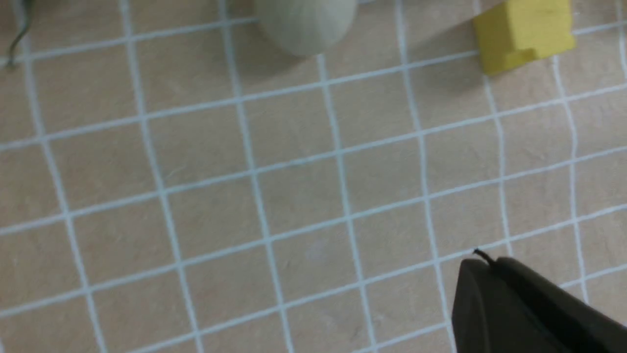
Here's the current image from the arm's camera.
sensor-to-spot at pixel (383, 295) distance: 26.0 centimeters.
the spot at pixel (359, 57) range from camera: 25.0 centimeters.
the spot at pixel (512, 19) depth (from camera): 23.1 centimeters.
